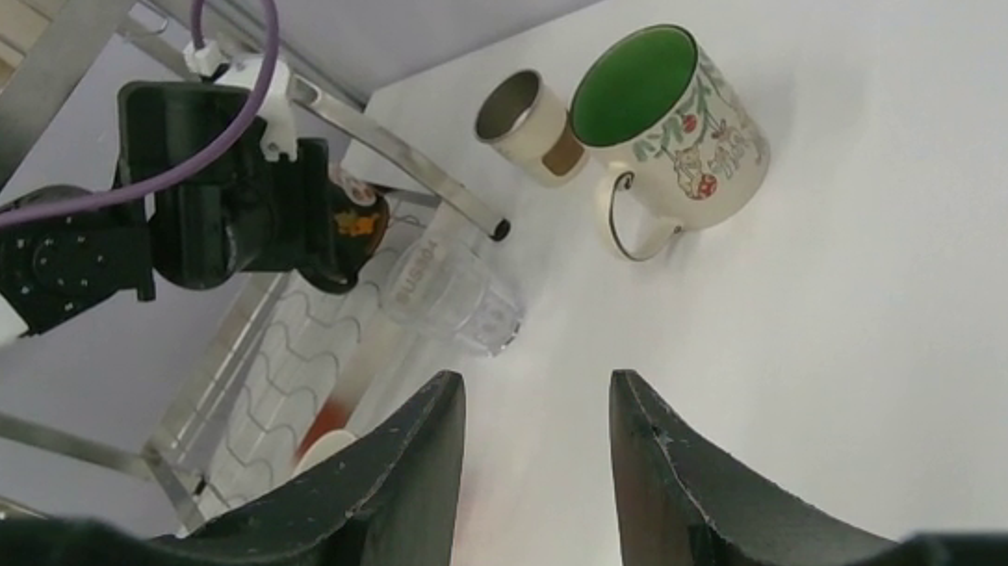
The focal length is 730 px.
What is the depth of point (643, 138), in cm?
45.4
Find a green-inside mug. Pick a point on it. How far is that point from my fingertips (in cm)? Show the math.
Where the fingertips would meet: pixel (534, 383), depth ≈ 14.9 cm
Green-inside mug: pixel (658, 121), depth ≈ 44.9 cm
Forward = object depth - fingertip depth = 44.9 - 14.9 = 30.0 cm
Right of the fingertips ≈ 6.9 cm
Down from the fingertips ≈ -12.1 cm
Distance = sqrt(forward^2 + right^2 + down^2) = sqrt(30.0^2 + 6.9^2 + (-12.1)^2) = 33.1 cm
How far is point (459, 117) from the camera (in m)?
0.84
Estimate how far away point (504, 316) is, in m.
0.60
